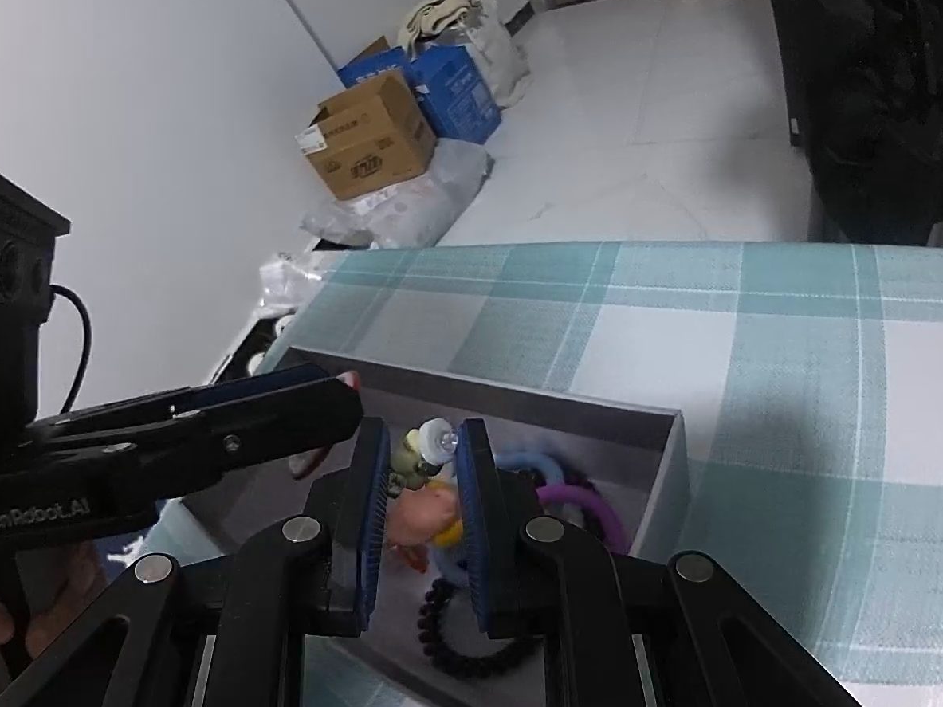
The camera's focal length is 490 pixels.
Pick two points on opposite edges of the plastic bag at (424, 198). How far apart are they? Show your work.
True size ≈ 41.9 cm
Endpoints: (342, 243), (490, 163)
Size in pixels = √((490 - 342)² + (243 - 163)²) = 168 px
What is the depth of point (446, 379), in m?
0.17
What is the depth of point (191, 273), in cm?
102.7
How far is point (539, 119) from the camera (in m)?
1.31
